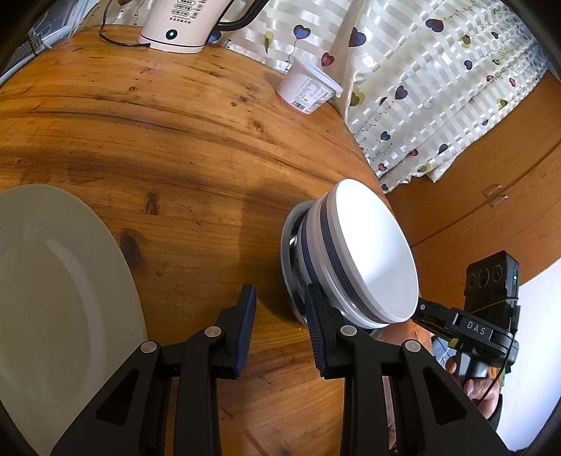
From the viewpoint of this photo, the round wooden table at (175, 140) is 17.2 centimetres away.
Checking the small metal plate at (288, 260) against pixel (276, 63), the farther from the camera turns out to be pixel (276, 63).
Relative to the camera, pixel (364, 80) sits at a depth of 45.6 centimetres.
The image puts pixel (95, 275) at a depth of 7.2 centimetres.
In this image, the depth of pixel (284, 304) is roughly 16.6 centimetres.
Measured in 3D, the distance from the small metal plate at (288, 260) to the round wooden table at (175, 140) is 15.0 centimetres.
